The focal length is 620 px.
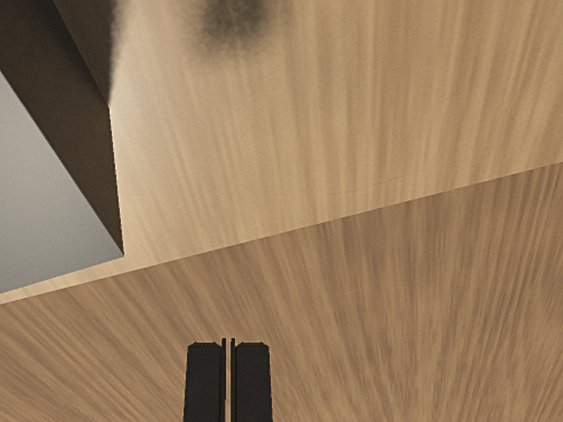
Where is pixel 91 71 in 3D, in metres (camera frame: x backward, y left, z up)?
(-0.133, 0.041, 0.030)

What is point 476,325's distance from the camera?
0.285m

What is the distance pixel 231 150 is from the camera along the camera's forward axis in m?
0.162

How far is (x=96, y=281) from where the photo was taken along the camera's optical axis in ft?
0.634

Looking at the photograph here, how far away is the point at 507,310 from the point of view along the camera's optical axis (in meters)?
0.281

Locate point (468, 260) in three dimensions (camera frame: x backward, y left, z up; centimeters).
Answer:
(-23.8, -7.0, -1.8)

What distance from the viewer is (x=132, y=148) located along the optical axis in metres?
0.153

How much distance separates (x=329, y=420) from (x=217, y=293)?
15.5cm

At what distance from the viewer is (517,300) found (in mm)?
276

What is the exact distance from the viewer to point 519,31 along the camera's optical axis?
0.155m

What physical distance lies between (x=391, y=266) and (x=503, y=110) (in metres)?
0.075

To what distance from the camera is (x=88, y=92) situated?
0.126 metres

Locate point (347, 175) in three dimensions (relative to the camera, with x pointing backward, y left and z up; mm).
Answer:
(-181, -19, 10)

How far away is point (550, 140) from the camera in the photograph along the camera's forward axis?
0.628 ft
